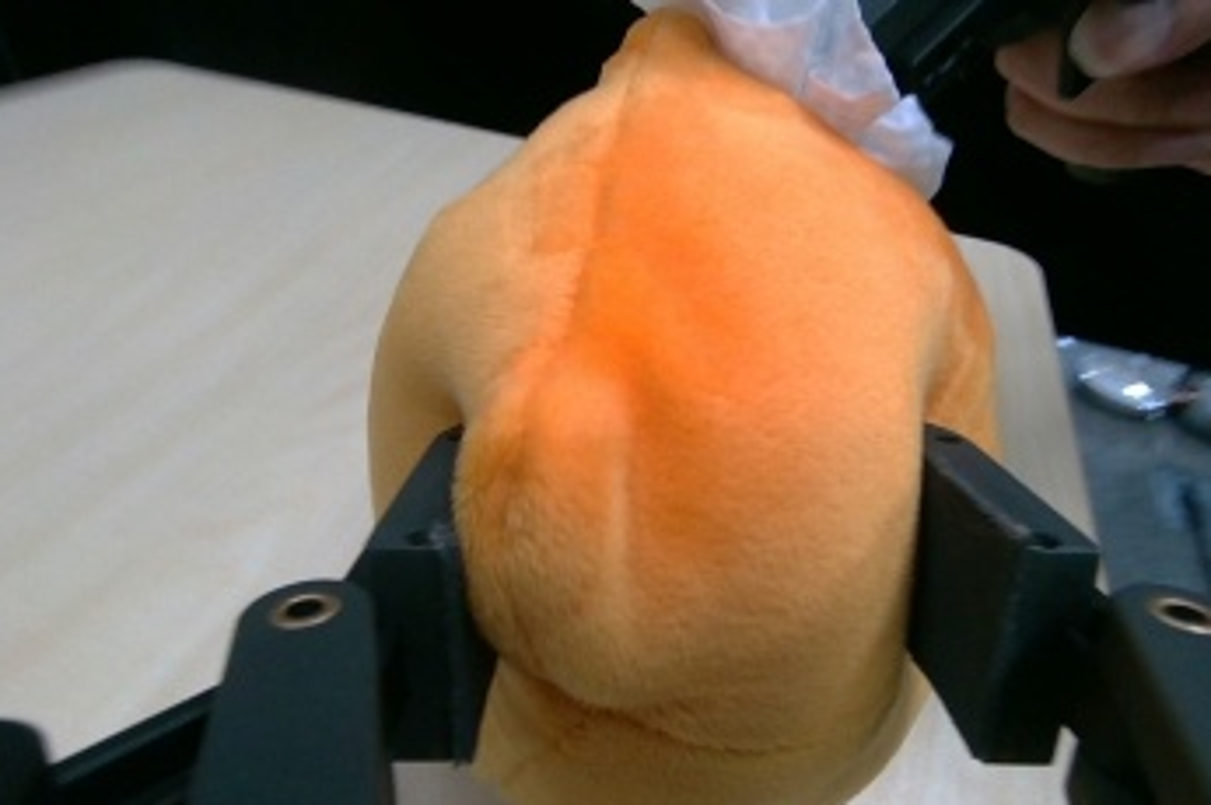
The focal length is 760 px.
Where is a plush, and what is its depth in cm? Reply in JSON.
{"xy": [684, 320], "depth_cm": 8.2}
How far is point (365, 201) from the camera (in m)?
0.380
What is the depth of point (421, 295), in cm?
9.7
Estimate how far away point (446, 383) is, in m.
0.094
